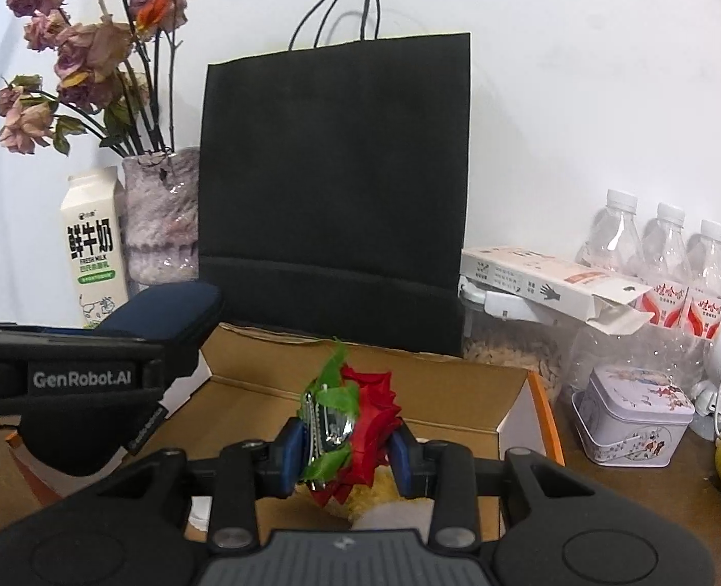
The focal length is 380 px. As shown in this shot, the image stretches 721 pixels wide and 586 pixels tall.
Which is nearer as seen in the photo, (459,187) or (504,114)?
(459,187)

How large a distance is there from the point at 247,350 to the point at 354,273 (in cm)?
12.7

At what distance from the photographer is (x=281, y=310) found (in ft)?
1.126

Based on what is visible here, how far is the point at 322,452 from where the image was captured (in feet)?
0.387

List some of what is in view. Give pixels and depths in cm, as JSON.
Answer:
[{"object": "red artificial rose", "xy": [368, 418], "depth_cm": 12.5}]

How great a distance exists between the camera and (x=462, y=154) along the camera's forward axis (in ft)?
0.820

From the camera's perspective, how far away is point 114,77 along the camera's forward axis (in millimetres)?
266

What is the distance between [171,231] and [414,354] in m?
0.273

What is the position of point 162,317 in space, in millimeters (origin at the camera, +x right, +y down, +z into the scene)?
(-104, 11, 181)

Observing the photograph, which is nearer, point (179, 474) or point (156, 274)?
point (179, 474)

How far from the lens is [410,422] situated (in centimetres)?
32.0

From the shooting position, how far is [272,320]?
34.9 cm

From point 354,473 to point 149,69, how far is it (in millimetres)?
373

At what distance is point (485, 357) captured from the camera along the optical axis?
1.016ft

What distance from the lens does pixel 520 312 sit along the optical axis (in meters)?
0.274

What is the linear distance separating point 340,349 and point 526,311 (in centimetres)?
18.1

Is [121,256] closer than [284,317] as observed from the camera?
No

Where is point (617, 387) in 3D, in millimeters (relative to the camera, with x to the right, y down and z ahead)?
(225, 75, 268)
